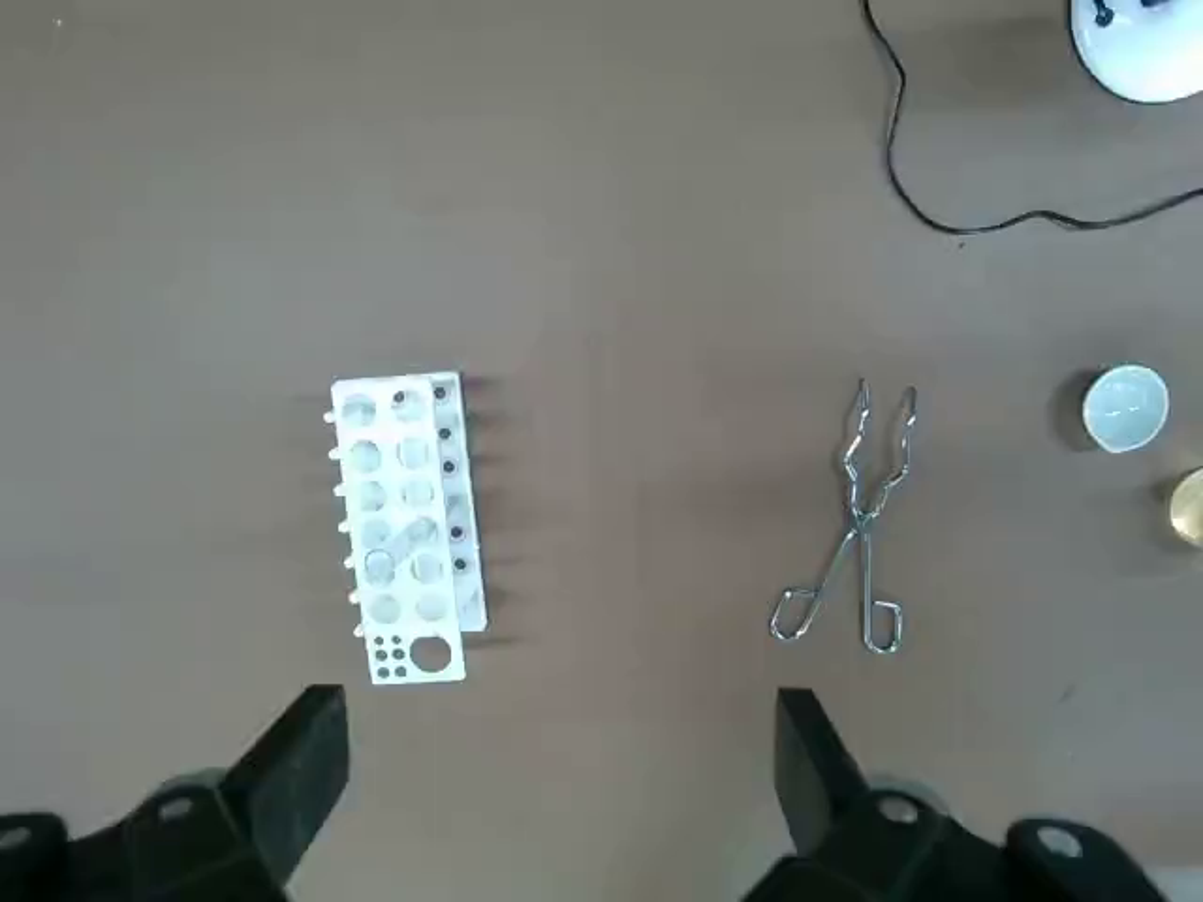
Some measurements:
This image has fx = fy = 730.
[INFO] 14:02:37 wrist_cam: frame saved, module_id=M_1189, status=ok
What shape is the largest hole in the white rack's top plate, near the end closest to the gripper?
The hole is round.
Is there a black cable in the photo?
Yes, there is.
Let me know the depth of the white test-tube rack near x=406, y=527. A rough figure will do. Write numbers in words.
Fifty-two centimetres.
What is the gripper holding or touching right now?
The gripper is not holding or touching anything; its jaws are open and empty.
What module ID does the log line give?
The log line gives the module ID as M_1189.
